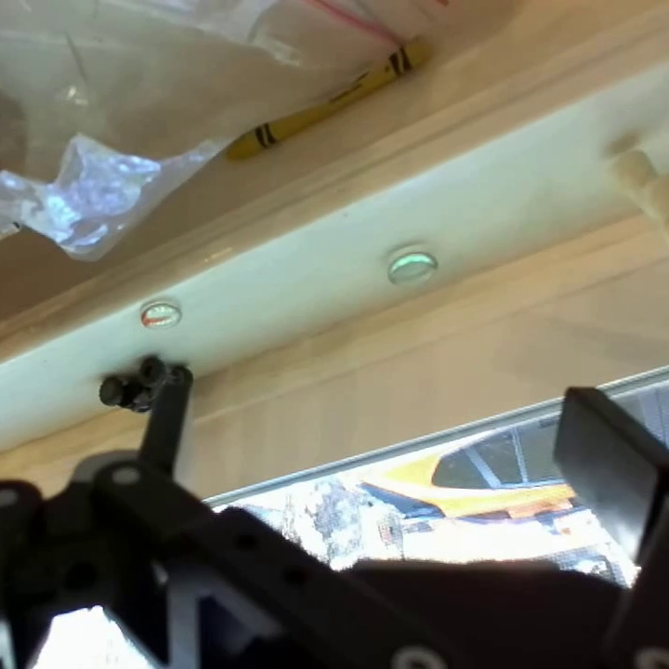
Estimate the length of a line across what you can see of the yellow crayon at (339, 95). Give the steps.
Real size ≈ 9.0 cm
Edge pixels: (227, 159), (427, 46)
Apparent size = √((427 − 227)² + (159 − 46)²) = 230 px
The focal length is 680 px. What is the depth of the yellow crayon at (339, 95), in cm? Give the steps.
Distance from the camera = focal length × real size / apparent size = 680 × 9.0 / 230 = 26.6 cm
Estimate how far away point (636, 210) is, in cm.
25.3
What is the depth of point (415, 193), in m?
0.223
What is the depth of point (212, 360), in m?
0.314
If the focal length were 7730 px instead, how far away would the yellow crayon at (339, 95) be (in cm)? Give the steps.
Distance from the camera = focal length × real size / apparent size = 7730 × 9.0 / 230 = 302.5 cm
